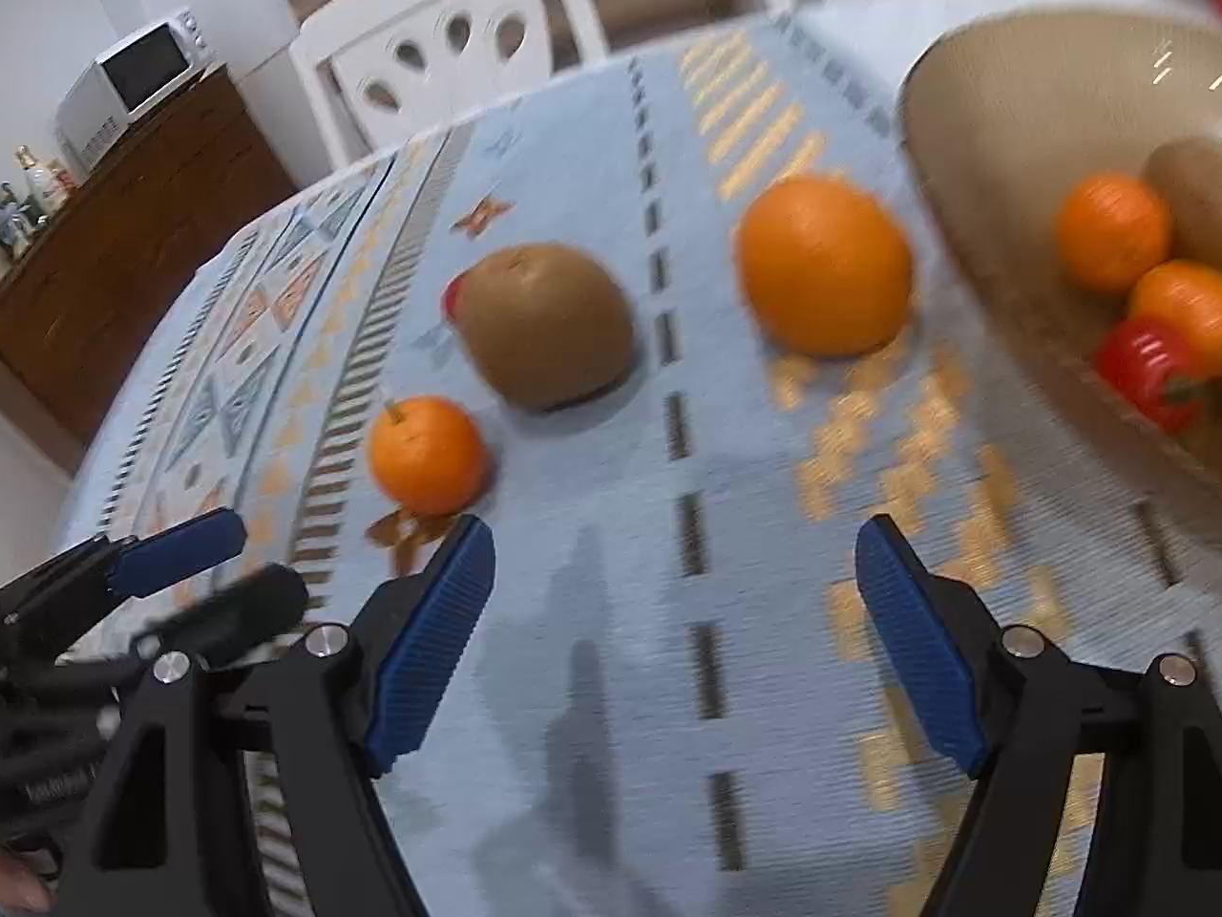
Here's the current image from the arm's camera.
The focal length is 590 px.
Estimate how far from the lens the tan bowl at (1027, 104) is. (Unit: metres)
Looks like 0.187 metres.
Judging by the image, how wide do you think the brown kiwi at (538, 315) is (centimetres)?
Approximately 5.4 centimetres.
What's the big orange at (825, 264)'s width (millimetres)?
Roughly 53 millimetres.
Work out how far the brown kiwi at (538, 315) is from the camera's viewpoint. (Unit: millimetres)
Estimated at 175 millimetres.
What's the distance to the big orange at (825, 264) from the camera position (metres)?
0.156 metres.
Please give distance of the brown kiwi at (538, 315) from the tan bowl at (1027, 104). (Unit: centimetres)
I get 20.3 centimetres.
